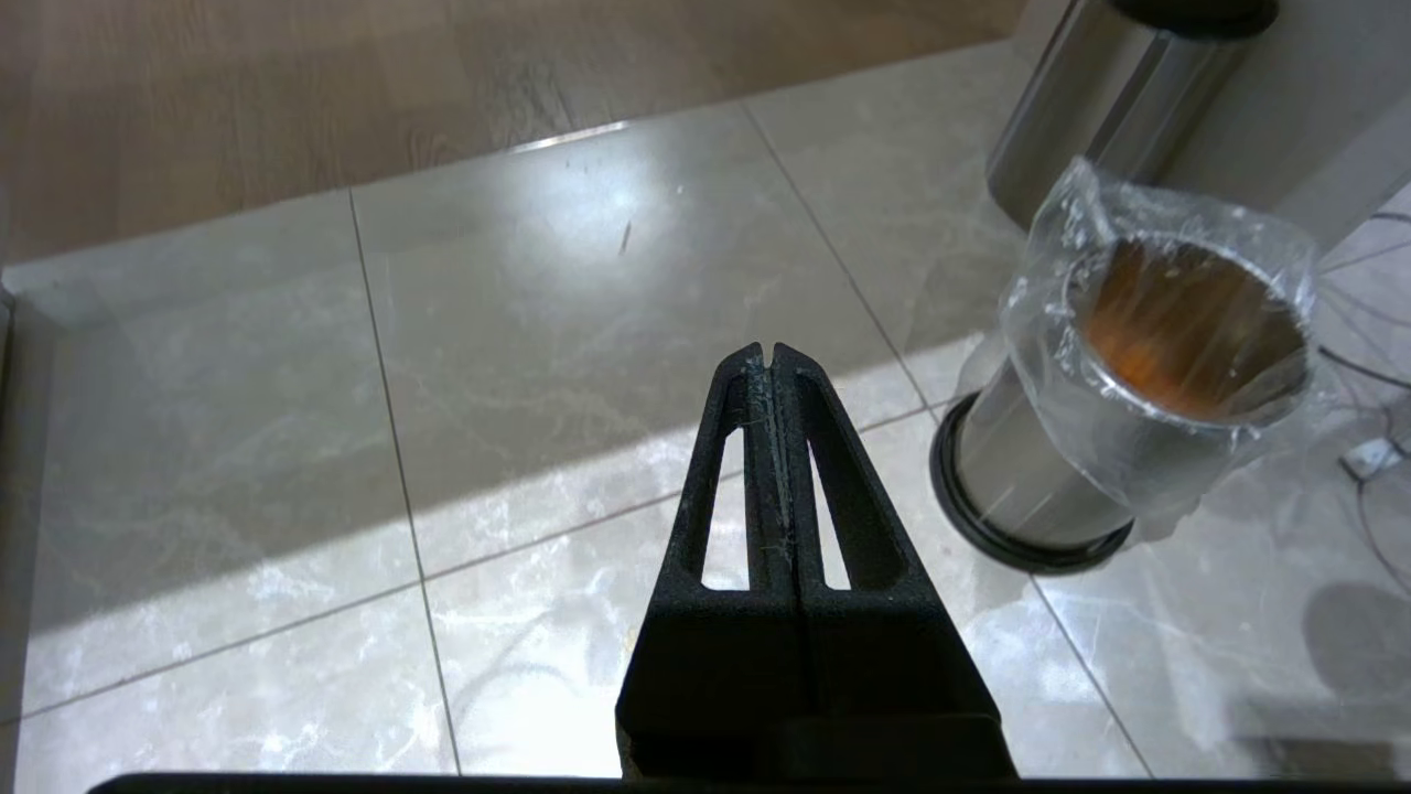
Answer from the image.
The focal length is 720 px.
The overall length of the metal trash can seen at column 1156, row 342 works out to 39cm.
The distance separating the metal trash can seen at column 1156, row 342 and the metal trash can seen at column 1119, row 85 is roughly 34cm.
